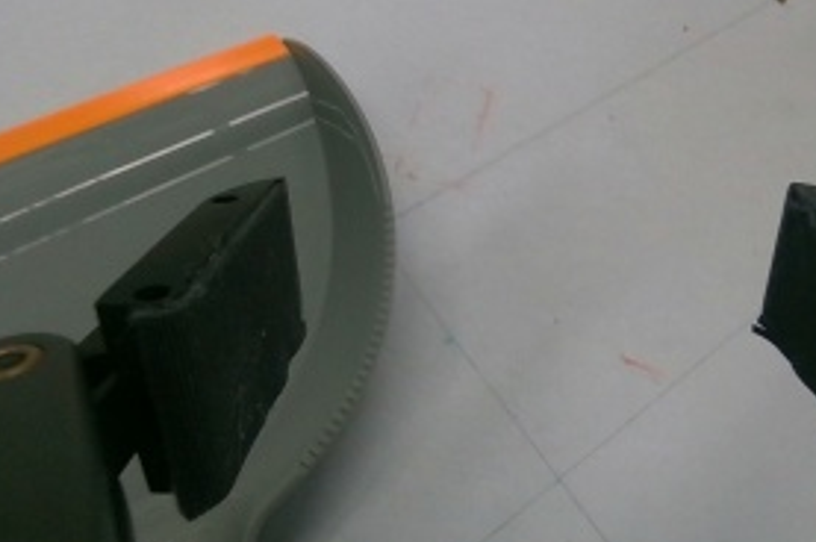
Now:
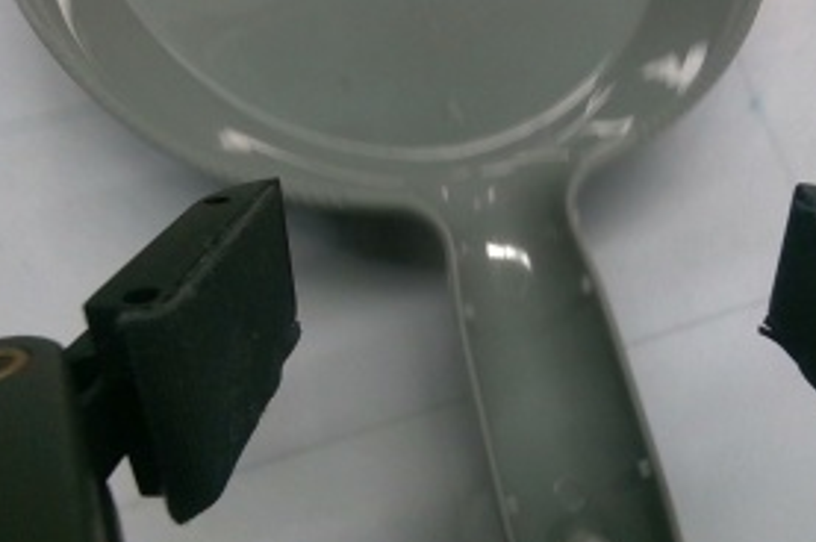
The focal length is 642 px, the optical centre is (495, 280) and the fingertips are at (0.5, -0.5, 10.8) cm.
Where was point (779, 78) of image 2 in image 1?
[465, 307]
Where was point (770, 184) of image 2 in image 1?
[483, 411]
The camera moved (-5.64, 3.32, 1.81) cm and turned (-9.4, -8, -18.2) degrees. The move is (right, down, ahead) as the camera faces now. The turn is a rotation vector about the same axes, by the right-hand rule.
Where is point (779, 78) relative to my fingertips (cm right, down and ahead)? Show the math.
In image 1: (465, 307)
Lens distortion: small
With the camera's turn undone = (465, 307) rotated by (9.4, 8, 18.2) degrees = (563, 206)
Disparity in x = 563 - 779 = -216 px
Pixels from centre = 563 - 495 = 68 px
Depth = (focal length × move right - pixels from centre × move ahead) / disparity = (642 × (-5.64) - 68 × 1.81) / (-216) = (-3620.88 - 123.08) / (-216) = -3743.96 / (-216) = 17.3 cm
Right of the camera = (x - centre x) × depth / focal length = (779 - 495) × 17.3 / 642 = 7.7 cm
Down from the camera = (y - centre y) × depth / focal length = (78 - 280) × 17.3 / 642 = -5.4 cm
Offset = (right, down, depth) - fingertips = (7.7, -5.4, 17.3) - (0.5, -0.5, 10.8) = (7.2, -4.9, 6.5) cm
Between the fingers? no
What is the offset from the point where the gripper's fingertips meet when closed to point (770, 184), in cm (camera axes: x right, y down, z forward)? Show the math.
In image 1: (483, 411)
Lens distortion: small
With the camera's turn undone = (483, 411) rotated by (9.4, 8, 18.2) degrees = (548, 310)
Disparity in x = 548 - 770 = -222 px
Pixels from centre = 548 - 495 = 53 px
Depth = (focal length × move right - pixels from centre × move ahead) / disparity = (642 × (-5.64) - 53 × 1.81) / (-222) = (-3620.88 - 95.93) / (-222) = -3716.81 / (-222) = 16.7 cm
Right of the camera = (x - centre x) × depth / focal length = (770 - 495) × 16.7 / 642 = 7.2 cm
Down from the camera = (y - centre y) × depth / focal length = (184 - 280) × 16.7 / 642 = -2.5 cm
Offset = (right, down, depth) - fingertips = (7.2, -2.5, 16.7) - (0.5, -0.5, 10.8) = (6.7, -2.0, 5.9) cm
Between the fingers? no
